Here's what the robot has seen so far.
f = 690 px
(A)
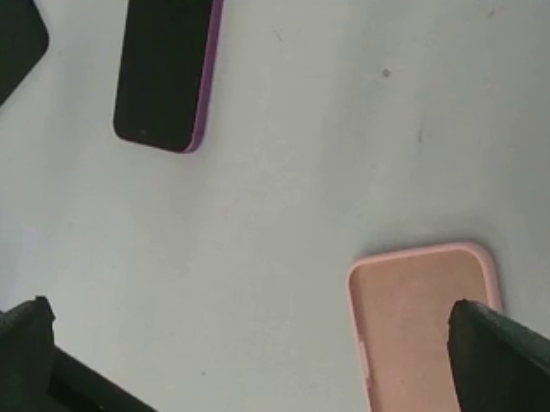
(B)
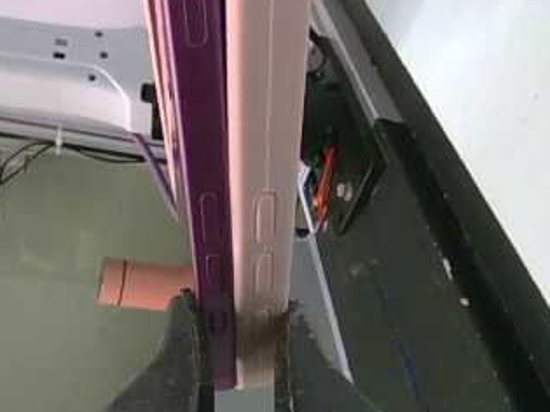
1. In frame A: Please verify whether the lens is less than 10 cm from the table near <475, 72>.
nope
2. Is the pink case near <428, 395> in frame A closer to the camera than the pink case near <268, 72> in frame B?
nope
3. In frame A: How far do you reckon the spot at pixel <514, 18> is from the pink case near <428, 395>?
18.3 cm
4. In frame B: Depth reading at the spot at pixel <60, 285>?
116.3 cm
